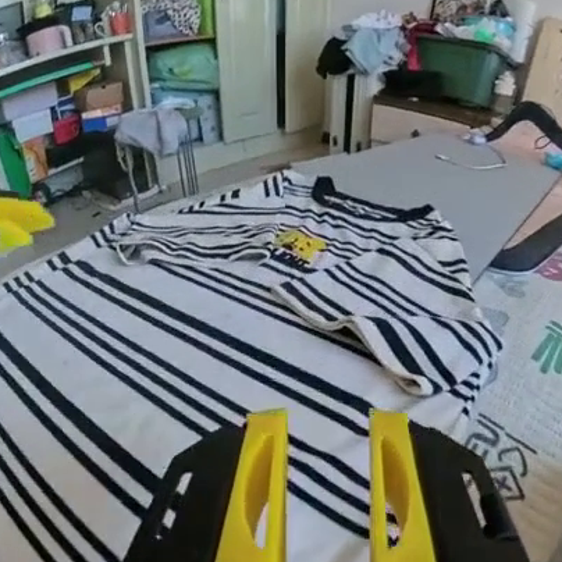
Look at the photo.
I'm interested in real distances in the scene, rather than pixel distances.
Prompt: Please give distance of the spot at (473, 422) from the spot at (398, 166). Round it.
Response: 30 inches

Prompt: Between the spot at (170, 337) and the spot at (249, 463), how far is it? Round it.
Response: 13 inches

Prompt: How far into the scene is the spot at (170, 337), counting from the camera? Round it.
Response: 16 inches

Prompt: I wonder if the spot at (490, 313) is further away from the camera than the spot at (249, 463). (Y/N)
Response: Y

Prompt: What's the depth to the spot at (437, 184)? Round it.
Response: 32 inches

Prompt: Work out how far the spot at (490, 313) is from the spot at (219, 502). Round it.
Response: 17 inches

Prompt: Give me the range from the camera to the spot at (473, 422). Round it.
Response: 12 inches

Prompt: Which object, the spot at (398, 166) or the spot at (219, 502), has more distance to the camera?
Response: the spot at (398, 166)

